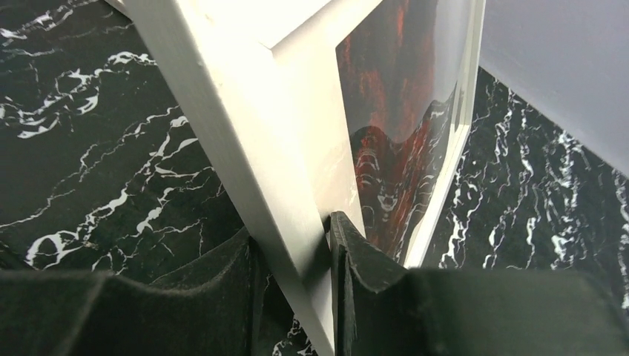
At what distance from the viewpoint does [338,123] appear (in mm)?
144

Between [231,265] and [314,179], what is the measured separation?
0.186ft

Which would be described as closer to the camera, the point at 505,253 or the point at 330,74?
the point at 330,74

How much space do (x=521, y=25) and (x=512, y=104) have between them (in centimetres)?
13.9

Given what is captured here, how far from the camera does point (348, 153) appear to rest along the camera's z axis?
157mm

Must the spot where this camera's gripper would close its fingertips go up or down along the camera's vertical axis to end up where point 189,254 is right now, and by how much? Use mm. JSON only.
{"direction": "down", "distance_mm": 51}

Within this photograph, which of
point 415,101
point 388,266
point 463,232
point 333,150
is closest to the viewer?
point 388,266

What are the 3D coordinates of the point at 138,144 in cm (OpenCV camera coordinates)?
(-18.3, -3.8, 33.0)

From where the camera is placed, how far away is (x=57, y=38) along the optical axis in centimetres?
35.4

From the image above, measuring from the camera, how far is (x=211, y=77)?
0.079m

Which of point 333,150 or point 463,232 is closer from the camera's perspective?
point 333,150

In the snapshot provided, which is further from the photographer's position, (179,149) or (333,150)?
(179,149)

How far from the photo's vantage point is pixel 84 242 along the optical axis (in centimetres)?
27.5

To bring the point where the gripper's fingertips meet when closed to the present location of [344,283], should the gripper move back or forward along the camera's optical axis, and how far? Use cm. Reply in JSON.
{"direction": "back", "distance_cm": 5.2}

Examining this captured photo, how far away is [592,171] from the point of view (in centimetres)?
60.5

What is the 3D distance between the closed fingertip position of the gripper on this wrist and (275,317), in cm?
18.8

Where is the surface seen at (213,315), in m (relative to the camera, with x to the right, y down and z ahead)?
(-0.022, 0.029, 0.070)

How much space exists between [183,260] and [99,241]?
0.072m

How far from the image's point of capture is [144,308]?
0.152 ft

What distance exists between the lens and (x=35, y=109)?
0.312 meters

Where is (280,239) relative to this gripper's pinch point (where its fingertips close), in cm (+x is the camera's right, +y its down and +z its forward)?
(-0.4, 0.3, -3.7)

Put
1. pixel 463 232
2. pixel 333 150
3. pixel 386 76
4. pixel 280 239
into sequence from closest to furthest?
1. pixel 280 239
2. pixel 333 150
3. pixel 386 76
4. pixel 463 232

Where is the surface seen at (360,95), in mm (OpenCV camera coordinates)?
(22, -42, 158)

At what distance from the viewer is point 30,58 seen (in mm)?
333

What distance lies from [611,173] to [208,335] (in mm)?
827

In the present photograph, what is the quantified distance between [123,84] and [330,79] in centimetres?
31.9

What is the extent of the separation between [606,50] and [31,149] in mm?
817
